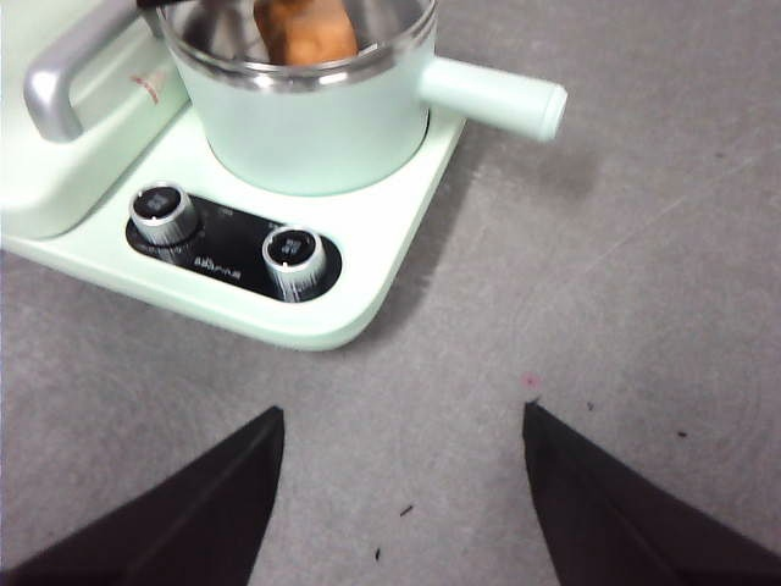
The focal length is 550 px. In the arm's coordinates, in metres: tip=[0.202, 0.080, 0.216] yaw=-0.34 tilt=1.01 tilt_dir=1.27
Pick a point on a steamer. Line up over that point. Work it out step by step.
Steamer: pixel (317, 121)
Where the gripper would land: (422, 578)
Error right in the image ≈ -0.050 m
Error up in the image ≈ 0.202 m
Image right, in the arm's axes = (cos(yaw), sin(yaw)) = (cos(-0.34), sin(-0.34)) = (0.943, -0.333)
Image up, in the arm's axes = (-sin(yaw), cos(yaw)) = (0.333, 0.943)
Move = error right × image right + error up × image up = -0.050 × (0.943, -0.333) + 0.202 × (0.333, 0.943) = (0.020, 0.207) m
Target = tip + move = (0.202, 0.080) + (0.020, 0.207) = (0.222, 0.287) m
Length of the move = √(0.020² + 0.207²) = 0.208 m
Lined up before the move (within 0.02 m)? 0.208 ≥ 0.02, so no
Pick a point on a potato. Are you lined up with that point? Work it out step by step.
Potato: pixel (306, 29)
Where the gripper would land: (422, 578)
Error right in the image ≈ -0.057 m
Error up in the image ≈ 0.251 m
Image right, in the arm's axes = (cos(yaw), sin(yaw)) = (cos(-0.34), sin(-0.34)) = (0.943, -0.333)
Image up, in the arm's axes = (-sin(yaw), cos(yaw)) = (0.333, 0.943)
Move = error right × image right + error up × image up = -0.057 × (0.943, -0.333) + 0.251 × (0.333, 0.943) = (0.030, 0.256) m
Target = tip + move = (0.202, 0.080) + (0.030, 0.256) = (0.232, 0.336) m
Length of the move = √(0.030² + 0.256²) = 0.258 m
Lined up (within 0.02 m)? 0.258 ≥ 0.02, so no
